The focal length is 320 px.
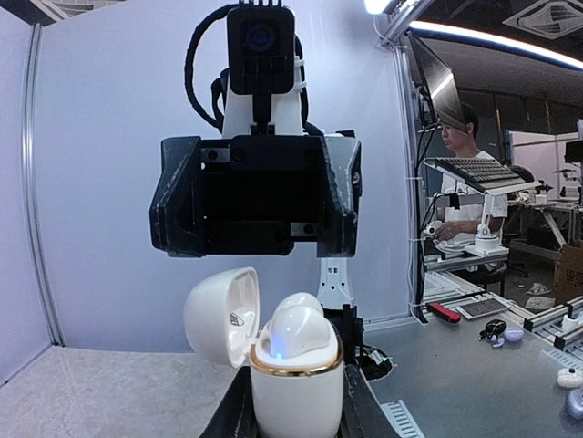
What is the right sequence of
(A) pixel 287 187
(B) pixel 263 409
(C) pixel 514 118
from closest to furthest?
1. (B) pixel 263 409
2. (A) pixel 287 187
3. (C) pixel 514 118

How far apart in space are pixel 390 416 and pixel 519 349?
342 mm

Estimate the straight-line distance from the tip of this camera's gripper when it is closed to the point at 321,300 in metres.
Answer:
0.453

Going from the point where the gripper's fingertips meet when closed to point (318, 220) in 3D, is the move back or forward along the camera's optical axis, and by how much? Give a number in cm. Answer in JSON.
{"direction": "forward", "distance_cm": 8.2}

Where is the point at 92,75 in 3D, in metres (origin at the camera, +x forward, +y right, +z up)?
(0.678, -0.529, 0.382)

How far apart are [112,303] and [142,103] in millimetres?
522

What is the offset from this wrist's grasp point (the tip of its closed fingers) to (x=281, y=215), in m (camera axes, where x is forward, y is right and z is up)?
(0.083, -0.008, 0.053)

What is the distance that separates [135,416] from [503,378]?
0.662 m

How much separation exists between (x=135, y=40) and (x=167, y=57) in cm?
11.3

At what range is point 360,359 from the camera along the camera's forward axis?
602 millimetres

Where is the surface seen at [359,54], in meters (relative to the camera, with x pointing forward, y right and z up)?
(0.724, 0.167, 0.415)

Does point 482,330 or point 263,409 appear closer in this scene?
point 263,409

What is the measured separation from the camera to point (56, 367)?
0.567m

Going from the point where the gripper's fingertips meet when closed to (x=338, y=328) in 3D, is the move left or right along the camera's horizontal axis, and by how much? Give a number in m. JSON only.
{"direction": "right", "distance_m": 0.077}

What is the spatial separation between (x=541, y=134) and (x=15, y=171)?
5055 mm

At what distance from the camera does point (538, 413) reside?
33.3 centimetres

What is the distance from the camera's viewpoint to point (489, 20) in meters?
2.542

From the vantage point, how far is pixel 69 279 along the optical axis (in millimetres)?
732

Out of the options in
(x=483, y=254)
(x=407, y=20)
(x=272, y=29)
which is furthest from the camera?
(x=483, y=254)

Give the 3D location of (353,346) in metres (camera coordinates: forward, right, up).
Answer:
(0.544, 0.111, -0.228)

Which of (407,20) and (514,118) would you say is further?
(514,118)

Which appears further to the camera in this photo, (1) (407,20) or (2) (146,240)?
(2) (146,240)

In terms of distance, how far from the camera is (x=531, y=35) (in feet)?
8.333

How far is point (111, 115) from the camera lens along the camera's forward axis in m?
0.696

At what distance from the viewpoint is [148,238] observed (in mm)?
738

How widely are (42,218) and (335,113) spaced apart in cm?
83.7

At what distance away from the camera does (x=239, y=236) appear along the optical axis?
17.8 cm
